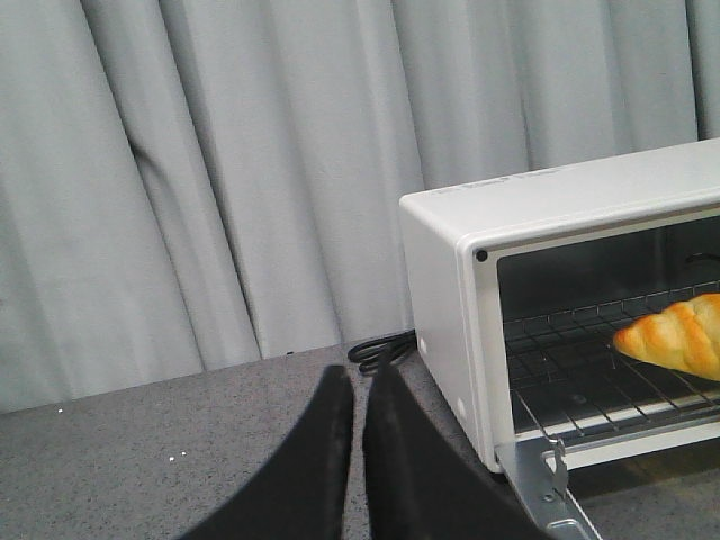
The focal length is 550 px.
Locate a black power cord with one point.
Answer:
(381, 352)

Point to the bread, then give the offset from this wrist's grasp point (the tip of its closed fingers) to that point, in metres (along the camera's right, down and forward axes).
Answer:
(675,335), offset (0.220, 0.029, 0.275)

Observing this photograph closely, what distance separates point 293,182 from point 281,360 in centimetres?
22.3

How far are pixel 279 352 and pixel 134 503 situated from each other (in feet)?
0.863

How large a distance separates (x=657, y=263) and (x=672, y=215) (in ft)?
0.630

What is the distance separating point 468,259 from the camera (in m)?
0.358

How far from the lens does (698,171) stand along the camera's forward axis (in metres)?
0.436

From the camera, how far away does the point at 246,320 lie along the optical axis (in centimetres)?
69.9

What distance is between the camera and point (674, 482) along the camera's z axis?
1.311ft

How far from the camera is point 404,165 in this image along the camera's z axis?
676 mm

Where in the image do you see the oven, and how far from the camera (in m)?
[444,293], 0.414 m

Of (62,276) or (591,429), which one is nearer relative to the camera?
(591,429)

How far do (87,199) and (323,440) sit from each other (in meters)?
0.643

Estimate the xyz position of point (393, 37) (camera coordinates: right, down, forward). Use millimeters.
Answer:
(37, -242, 642)

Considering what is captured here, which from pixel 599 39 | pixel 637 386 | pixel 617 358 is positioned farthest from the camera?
pixel 599 39

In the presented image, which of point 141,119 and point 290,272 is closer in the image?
point 141,119

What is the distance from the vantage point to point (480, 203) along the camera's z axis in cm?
44.9

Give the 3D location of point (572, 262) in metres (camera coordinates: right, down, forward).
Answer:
(0.198, 0.014, 0.523)

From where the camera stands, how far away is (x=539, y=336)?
552 millimetres

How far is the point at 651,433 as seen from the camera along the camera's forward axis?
1.304 feet
